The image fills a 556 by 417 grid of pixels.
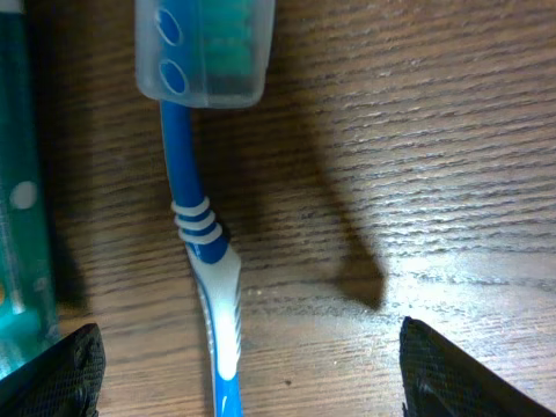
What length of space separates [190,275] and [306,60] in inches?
2.37

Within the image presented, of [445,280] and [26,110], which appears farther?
[445,280]

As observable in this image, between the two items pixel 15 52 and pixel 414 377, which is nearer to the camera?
pixel 15 52

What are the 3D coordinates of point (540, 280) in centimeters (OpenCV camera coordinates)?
(7.1, 2.0, 10.9)

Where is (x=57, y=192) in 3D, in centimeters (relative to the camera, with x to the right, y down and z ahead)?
(-5.4, -0.4, 8.6)

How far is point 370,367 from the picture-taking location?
4.62 inches

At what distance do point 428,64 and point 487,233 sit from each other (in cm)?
4.6

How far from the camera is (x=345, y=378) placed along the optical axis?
119 millimetres

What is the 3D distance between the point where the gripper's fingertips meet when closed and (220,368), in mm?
10

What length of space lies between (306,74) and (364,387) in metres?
0.096

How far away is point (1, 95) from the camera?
0.062 metres

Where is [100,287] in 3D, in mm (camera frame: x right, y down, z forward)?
(-49, 22, 98)

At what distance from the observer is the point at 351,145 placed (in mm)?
89

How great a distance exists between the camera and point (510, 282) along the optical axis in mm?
109

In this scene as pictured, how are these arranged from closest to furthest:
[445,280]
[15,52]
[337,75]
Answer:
1. [15,52]
2. [337,75]
3. [445,280]

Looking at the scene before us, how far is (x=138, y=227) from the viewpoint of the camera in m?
0.092

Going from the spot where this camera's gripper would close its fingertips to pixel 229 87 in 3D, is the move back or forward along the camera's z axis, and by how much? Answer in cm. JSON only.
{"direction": "back", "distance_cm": 2.5}

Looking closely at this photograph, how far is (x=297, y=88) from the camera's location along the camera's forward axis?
83 millimetres

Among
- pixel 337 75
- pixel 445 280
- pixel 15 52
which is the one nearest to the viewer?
pixel 15 52

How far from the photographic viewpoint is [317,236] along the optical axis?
0.098 meters

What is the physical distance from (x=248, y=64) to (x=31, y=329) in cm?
7.8

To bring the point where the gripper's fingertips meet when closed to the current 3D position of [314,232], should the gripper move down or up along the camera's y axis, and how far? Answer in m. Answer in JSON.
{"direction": "up", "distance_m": 0.029}

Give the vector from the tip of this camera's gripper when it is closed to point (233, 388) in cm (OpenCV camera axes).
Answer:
(-0.2, 1.5, 0.9)

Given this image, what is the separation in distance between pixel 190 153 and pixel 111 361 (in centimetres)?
7.3

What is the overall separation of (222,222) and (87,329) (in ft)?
0.134

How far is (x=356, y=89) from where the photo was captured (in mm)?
84

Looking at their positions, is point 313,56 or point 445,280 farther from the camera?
point 445,280
